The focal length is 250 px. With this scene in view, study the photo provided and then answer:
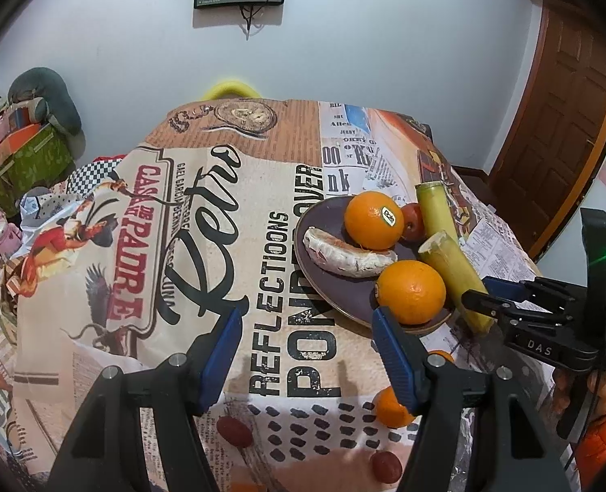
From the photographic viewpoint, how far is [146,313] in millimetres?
190

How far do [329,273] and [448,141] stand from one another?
6.071ft

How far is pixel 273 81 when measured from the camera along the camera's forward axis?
1045 mm

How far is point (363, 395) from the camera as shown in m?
0.167

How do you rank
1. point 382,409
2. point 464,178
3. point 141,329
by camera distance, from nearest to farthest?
1. point 382,409
2. point 141,329
3. point 464,178

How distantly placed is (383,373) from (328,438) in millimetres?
72

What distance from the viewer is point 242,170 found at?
34.7 cm

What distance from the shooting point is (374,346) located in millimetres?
199

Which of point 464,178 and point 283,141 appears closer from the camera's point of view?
point 283,141

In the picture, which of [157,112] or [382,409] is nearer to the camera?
[382,409]

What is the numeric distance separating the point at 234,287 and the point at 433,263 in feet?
0.614

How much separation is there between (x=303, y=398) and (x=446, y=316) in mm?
150

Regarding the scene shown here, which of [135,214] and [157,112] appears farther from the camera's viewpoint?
[157,112]

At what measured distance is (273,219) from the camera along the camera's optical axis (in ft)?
0.963

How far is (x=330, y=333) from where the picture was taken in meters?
0.205

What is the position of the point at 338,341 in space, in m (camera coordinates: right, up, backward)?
(0.030, -0.081, -0.201)

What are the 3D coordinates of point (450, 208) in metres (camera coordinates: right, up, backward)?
(0.239, 0.060, -0.350)

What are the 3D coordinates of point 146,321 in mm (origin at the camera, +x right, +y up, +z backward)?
(-139, -67, -184)

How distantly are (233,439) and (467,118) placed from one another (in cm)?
207.4

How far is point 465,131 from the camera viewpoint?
1.467 meters

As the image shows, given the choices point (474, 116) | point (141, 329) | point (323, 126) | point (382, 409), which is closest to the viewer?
point (382, 409)

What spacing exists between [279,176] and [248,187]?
5.4 cm

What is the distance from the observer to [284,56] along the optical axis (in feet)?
3.125
